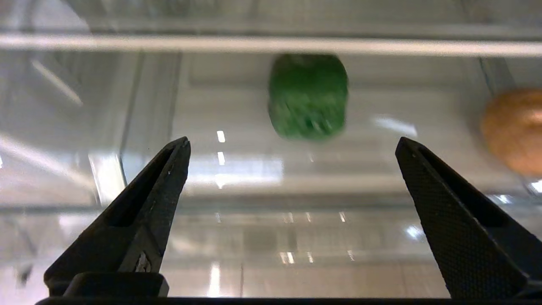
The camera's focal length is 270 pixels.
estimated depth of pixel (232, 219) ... 12.1 in
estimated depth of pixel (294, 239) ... 12.2 in
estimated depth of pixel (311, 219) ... 12.3 in
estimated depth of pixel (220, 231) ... 12.1 in
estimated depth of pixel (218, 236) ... 12.1 in
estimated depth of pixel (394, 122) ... 11.5 in
